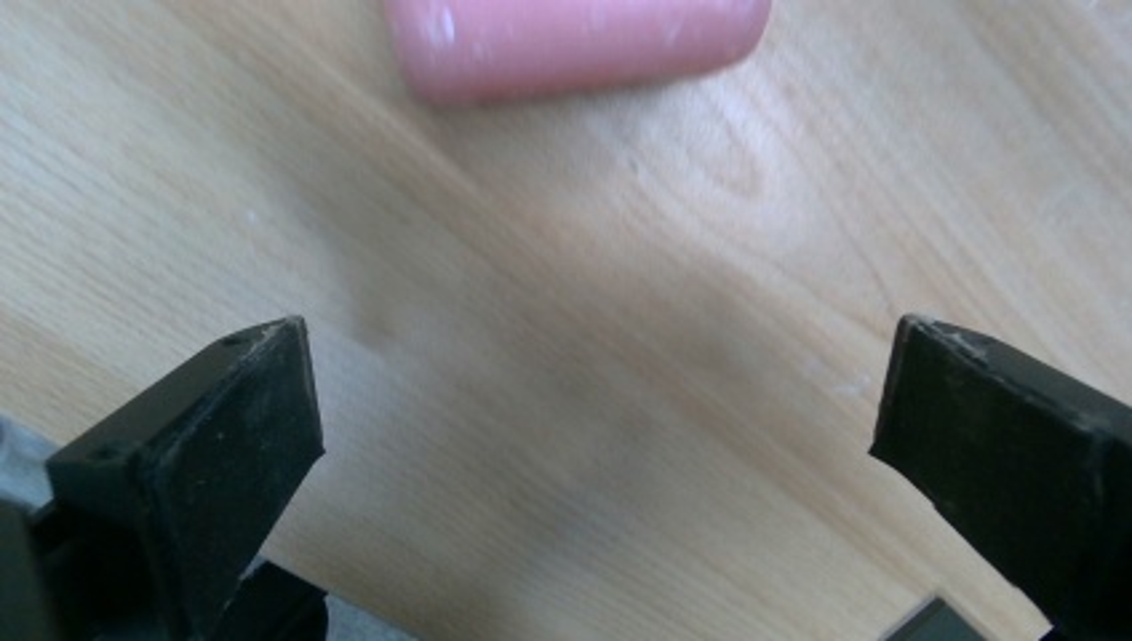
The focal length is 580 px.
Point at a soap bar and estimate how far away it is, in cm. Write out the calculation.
Position in the image: (575, 41)
Opposite edges: (396, 52), (751, 52)
Apparent size = 751 - 396 = 355 px
Actual size: about 4.8 cm
Distance from the camera = focal length * actual size / apparent size = 580 * 4.8 / 355 = 7.8 cm
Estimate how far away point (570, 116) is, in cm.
10.5
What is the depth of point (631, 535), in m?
0.13
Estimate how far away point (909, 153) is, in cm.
11.3
